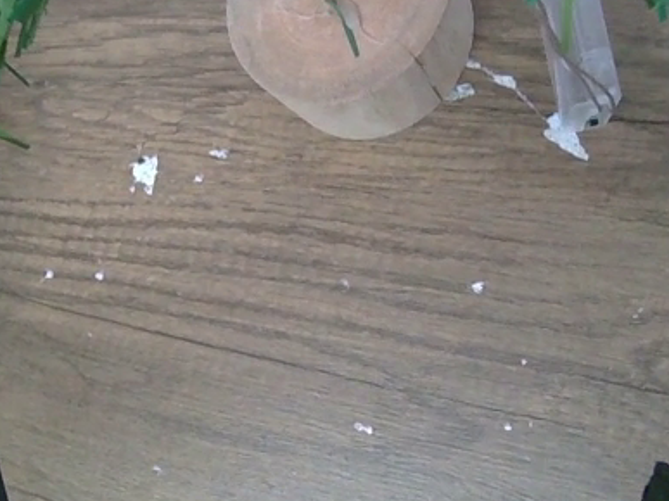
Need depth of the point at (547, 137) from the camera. 28.1 centimeters from the camera.
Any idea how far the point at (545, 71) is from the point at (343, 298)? That's roughly 13.0 centimeters.
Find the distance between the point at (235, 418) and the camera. The depth is 31.4 centimeters.
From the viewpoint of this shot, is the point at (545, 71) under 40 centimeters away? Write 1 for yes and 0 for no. 1
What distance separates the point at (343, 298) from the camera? It's about 30.3 centimeters away.
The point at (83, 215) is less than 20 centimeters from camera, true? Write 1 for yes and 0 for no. 0
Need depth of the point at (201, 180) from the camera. 33.5 centimeters, roughly.
